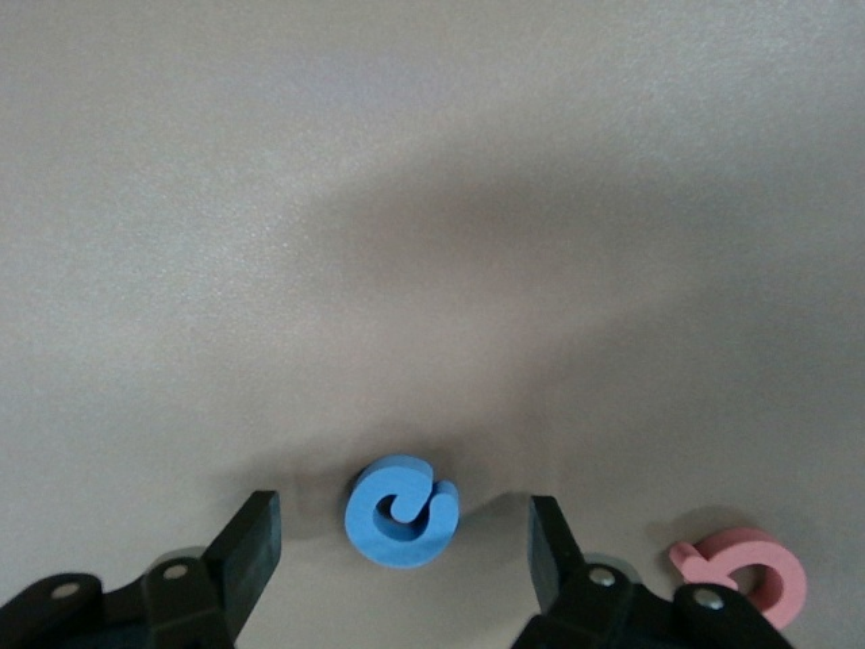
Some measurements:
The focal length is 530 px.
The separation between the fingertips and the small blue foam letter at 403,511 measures 0.7 in.
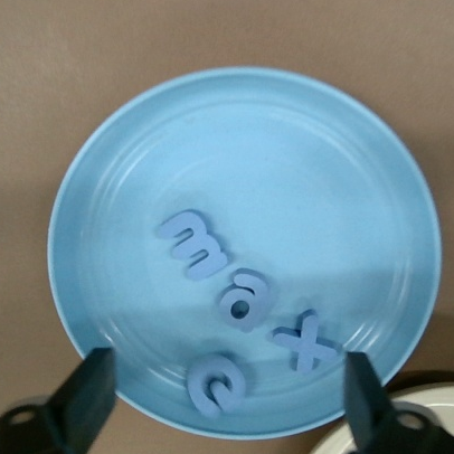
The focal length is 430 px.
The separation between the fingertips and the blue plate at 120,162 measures 4.6 in.
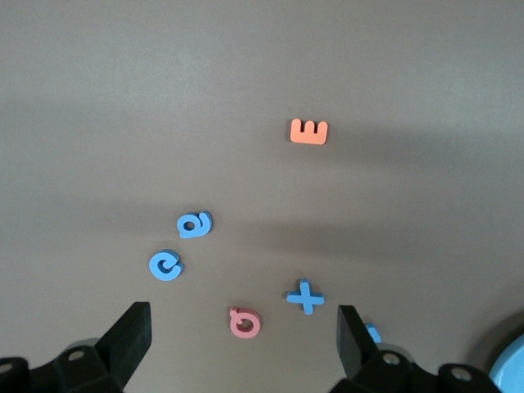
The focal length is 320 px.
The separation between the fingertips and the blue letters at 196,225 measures 6.4 in.
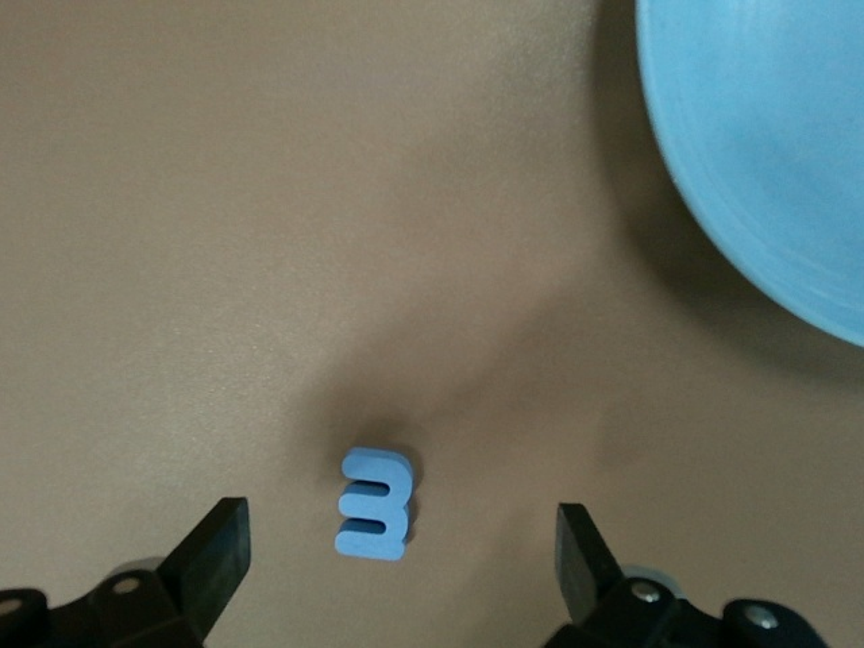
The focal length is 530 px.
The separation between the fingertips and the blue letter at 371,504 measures 0.6 in.
